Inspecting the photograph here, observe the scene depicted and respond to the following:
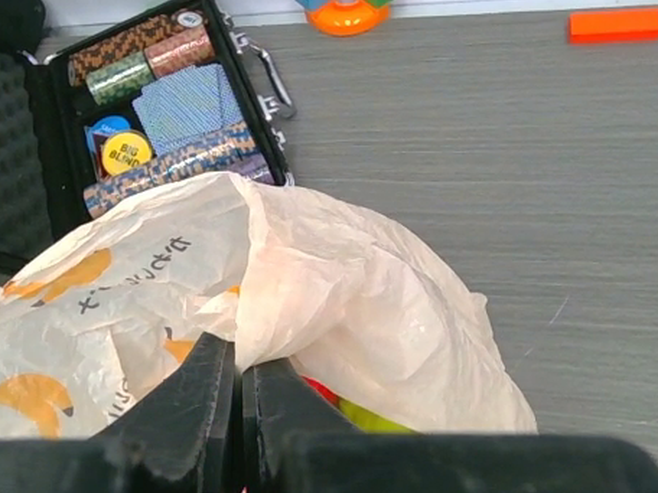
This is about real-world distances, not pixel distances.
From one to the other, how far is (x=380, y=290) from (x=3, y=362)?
0.12 metres

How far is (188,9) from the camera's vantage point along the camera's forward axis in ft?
2.24

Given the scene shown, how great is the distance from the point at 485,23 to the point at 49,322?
0.58 m

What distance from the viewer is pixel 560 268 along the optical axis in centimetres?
52.6

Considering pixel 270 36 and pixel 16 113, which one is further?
pixel 270 36

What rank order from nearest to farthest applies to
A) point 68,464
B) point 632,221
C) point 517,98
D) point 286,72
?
point 68,464
point 632,221
point 517,98
point 286,72

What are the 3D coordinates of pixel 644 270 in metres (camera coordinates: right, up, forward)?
(0.243, -0.019, 0.518)

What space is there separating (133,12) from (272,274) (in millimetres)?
716

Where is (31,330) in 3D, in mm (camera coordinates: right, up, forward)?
(-94, -27, 186)

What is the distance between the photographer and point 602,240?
20.98 inches

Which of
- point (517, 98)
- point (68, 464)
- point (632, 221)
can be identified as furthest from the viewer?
point (517, 98)

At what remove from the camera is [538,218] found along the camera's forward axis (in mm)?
549

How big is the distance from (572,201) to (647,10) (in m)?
0.21

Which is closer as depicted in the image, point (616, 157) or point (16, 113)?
point (616, 157)

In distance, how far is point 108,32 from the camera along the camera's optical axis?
2.226ft

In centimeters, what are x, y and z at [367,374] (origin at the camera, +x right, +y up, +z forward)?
(0.8, -3.0, 14.7)

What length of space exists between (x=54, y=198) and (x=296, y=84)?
27.2 centimetres

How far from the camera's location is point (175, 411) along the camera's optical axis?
8.7cm

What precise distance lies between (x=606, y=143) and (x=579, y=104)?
0.154ft

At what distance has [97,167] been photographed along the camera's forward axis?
616 millimetres

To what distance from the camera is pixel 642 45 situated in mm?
613

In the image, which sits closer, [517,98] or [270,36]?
[517,98]

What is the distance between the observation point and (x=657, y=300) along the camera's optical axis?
0.51 meters
